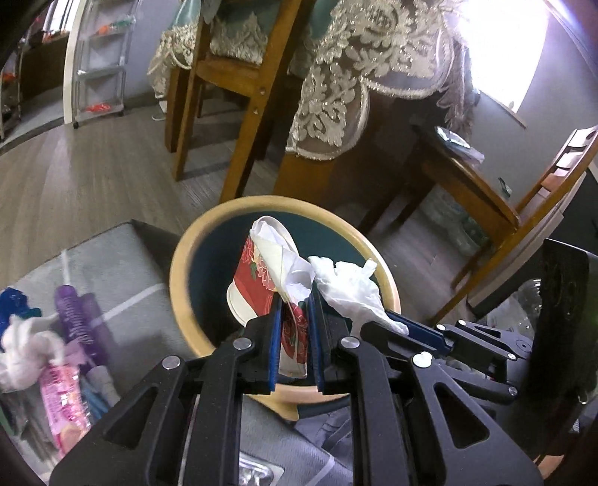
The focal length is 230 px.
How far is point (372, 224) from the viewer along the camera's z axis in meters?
0.682

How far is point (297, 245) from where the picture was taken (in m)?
0.357

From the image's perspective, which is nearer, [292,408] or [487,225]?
[292,408]

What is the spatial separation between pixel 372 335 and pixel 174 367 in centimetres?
11.6

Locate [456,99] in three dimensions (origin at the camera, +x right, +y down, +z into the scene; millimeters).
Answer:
(511, -463, 486)

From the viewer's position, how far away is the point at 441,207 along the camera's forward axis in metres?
1.082

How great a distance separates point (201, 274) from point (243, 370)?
7.83 inches

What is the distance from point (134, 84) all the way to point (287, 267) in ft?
5.225

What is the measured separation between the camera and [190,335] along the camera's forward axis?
0.159 meters

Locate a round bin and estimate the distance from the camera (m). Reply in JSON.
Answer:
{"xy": [187, 262], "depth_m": 0.205}

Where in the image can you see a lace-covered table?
(336, 94)

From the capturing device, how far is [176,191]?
2.121 ft

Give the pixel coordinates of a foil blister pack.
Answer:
[258,471]

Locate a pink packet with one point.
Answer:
(63,400)

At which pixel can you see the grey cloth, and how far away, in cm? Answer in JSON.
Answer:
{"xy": [123, 269], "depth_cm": 19.9}

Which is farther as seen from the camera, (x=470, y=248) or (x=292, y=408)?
(x=470, y=248)

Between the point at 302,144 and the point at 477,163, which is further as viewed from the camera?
the point at 477,163

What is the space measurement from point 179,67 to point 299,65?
526 mm

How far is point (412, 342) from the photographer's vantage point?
4.56 inches

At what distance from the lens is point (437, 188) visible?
105.2cm

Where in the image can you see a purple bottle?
[74,314]

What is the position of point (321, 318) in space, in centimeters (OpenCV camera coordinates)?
(1.1, 3.1, 9.4)

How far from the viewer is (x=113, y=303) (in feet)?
0.564
